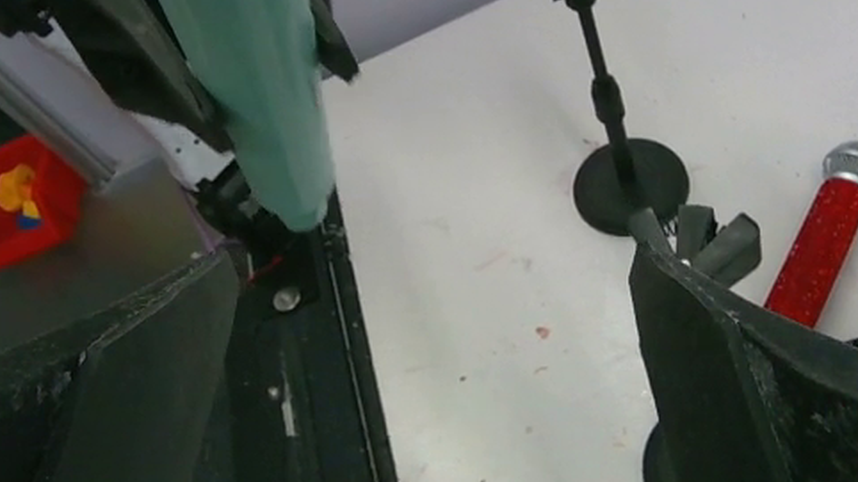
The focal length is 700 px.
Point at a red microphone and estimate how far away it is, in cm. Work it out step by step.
Position in the image: (821, 248)
Endpoints: (806, 220), (853, 243)
Apparent size = sqrt((853 - 806)^2 + (243 - 220)^2) = 52 px
Actual size: about 3.9 cm
Depth = focal length * actual size / apparent size = 700 * 3.9 / 52 = 52.5 cm
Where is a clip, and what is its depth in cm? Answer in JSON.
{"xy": [597, 77], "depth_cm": 57.0}
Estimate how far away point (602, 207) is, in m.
0.666
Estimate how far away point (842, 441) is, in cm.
6.8
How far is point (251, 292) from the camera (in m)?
0.754
